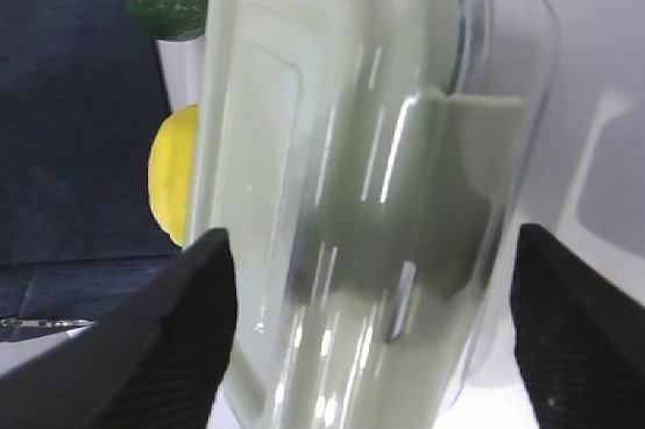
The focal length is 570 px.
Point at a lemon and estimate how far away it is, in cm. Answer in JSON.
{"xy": [171, 151], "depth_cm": 26.3}
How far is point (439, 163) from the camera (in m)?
0.102
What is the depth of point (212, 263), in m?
0.103
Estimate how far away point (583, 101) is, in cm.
13.3
